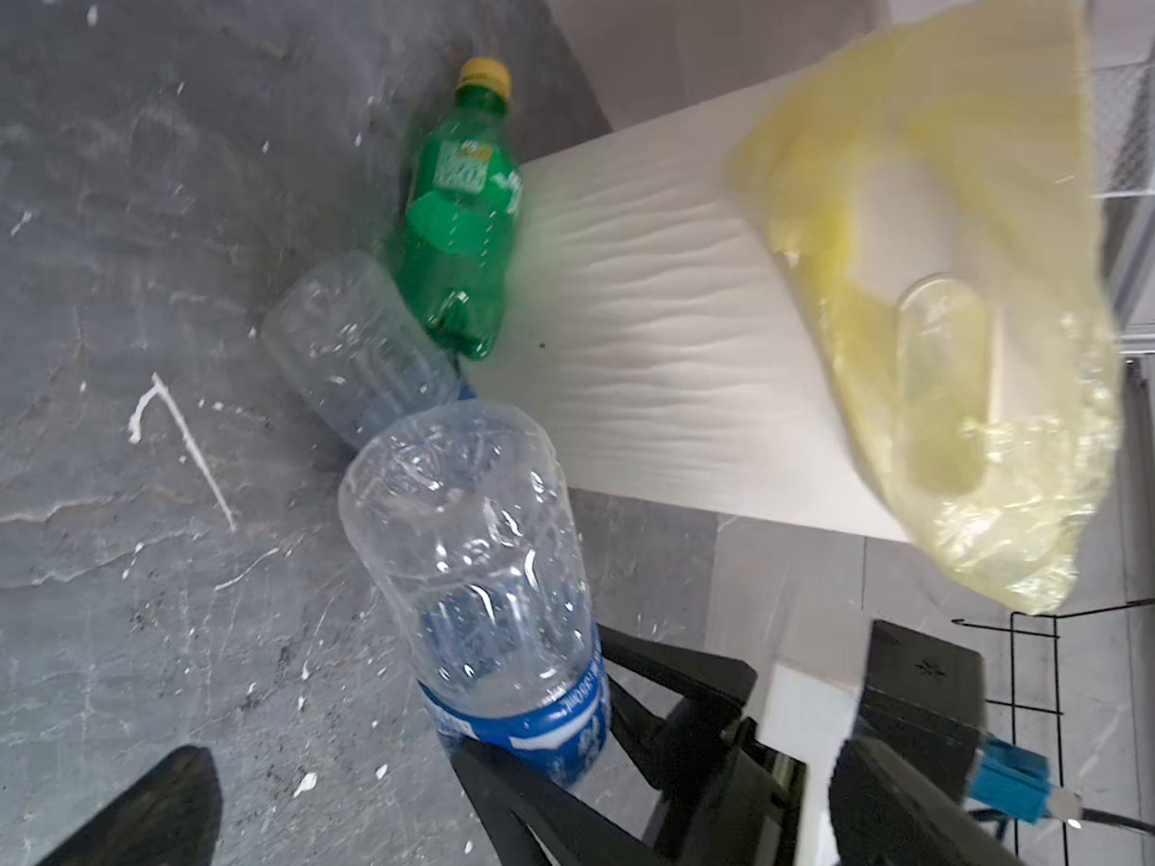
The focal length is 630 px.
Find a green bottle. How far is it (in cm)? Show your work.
Position in the image: (469, 185)
Edges: (410, 198), (516, 214)
Span in the image = √((516 − 410)² + (214 − 198)²) = 107 px
Physical span ≈ 5.6 cm
Depth = focal length × physical span / span in the image = 630 × 5.6 / 107 = 33.0 cm
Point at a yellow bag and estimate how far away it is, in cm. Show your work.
Position in the image: (917, 174)
Edges: (897, 28), (964, 584)
Span in the image = √((964 − 897)² + (584 − 28)²) = 560 px
Physical span ≈ 22.9 cm
Depth = focal length × physical span / span in the image = 630 × 22.9 / 560 = 25.8 cm
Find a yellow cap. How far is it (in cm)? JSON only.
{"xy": [482, 71], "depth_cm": 36.2}
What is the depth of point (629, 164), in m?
0.342
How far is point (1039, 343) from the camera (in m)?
0.225
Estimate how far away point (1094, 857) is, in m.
0.629
